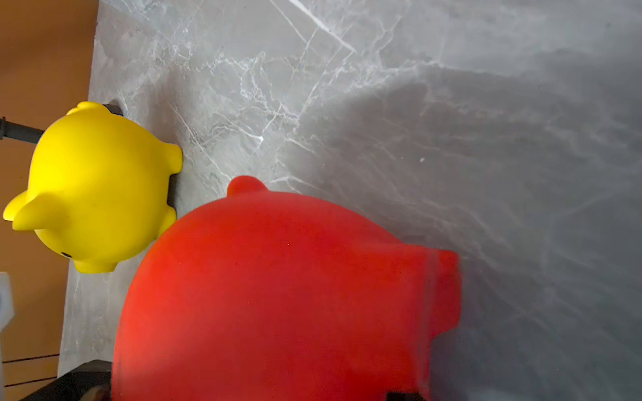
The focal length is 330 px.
the depth at the spot at (x=37, y=15)?
Answer: About 46.6cm
how much further back is the spot at (x=31, y=204) compared to the spot at (x=566, y=288)
Answer: About 6.7cm
Give the range difference of the spot at (x=426, y=238) relative to the spot at (x=252, y=319).
Answer: About 6.8cm
Measure the straight-line distance from the spot at (x=426, y=238) to the spot at (x=252, y=319).
Answer: About 8.8cm
Please estimate how far the spot at (x=129, y=264) lies from the spot at (x=31, y=204).
Answer: About 14.1cm
Give me the depth of the spot at (x=625, y=275).
Answer: About 10.9cm
